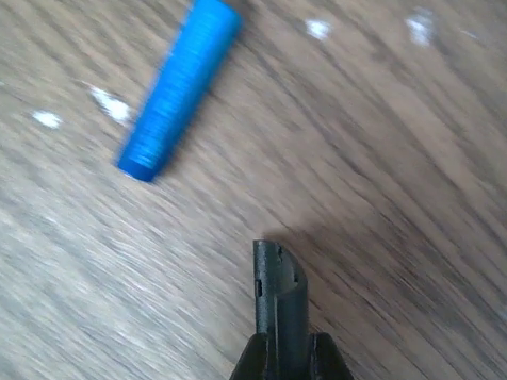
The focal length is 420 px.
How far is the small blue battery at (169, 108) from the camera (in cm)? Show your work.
Actual span ≈ 4.3 cm
Endpoints: (135, 178), (223, 3)
Span in pixels = √((223 − 135)² + (178 − 3)²) = 196 px
Depth = focal length × actual span / span in pixels = 420 × 4.3 / 196 = 9.2 cm
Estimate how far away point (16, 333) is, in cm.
10.8
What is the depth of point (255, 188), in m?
0.101
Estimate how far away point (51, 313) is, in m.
0.107
